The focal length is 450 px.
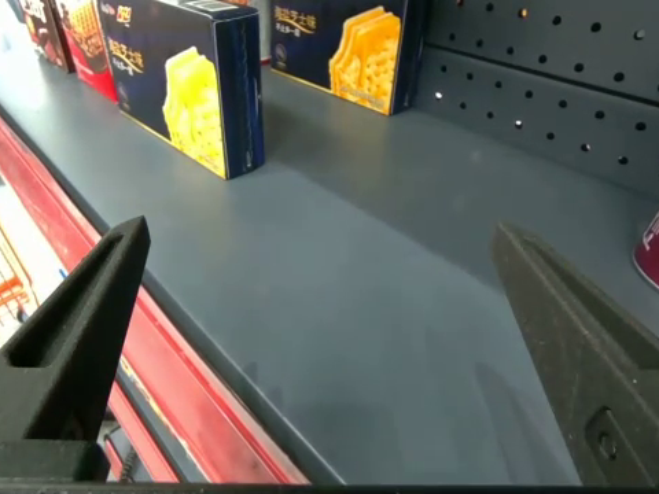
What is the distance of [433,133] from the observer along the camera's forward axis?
1.341ft

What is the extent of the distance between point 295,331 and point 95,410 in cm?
15.8

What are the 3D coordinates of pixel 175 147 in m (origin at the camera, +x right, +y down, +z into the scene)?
(-0.131, -0.085, 0.370)

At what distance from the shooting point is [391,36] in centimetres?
42.9

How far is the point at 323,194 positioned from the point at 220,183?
7.8cm

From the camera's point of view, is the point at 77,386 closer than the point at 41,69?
Yes

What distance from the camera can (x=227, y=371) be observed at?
22.6 centimetres

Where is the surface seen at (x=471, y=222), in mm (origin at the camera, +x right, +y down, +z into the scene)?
(95, -16, 310)

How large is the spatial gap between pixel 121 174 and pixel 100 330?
283mm

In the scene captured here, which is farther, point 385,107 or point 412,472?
point 385,107

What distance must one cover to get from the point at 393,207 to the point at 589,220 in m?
0.137

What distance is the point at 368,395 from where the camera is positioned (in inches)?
8.44

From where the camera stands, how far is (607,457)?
0.083 metres

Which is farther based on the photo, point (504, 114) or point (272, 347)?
point (504, 114)

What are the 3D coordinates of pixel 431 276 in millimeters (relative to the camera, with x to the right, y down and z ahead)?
(60, 17, 273)

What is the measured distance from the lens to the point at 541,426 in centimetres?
21.1

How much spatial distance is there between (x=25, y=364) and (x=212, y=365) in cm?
16.2

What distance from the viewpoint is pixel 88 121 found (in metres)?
0.400

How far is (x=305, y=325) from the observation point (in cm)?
24.2

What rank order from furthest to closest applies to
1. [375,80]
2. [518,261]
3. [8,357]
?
[375,80] → [518,261] → [8,357]

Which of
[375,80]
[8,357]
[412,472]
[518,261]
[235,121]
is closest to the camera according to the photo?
[8,357]

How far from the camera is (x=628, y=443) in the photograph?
78 mm

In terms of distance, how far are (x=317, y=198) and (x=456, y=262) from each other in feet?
0.342
